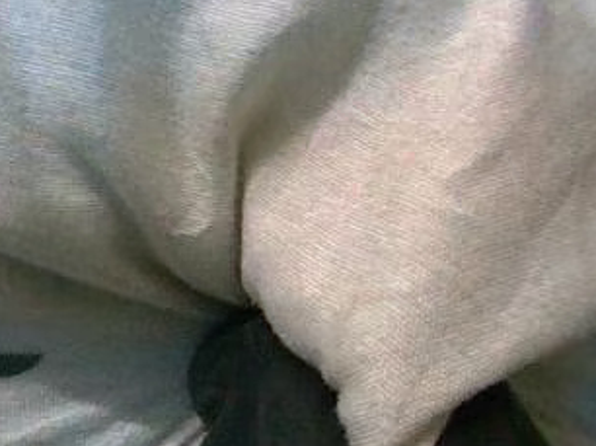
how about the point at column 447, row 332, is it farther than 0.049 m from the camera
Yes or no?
yes

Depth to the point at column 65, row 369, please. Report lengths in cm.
9.3

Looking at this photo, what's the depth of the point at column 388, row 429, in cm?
6.6

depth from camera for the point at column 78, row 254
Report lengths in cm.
7.9

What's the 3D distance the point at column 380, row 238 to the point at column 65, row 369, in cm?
4.5

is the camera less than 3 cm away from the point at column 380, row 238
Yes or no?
no

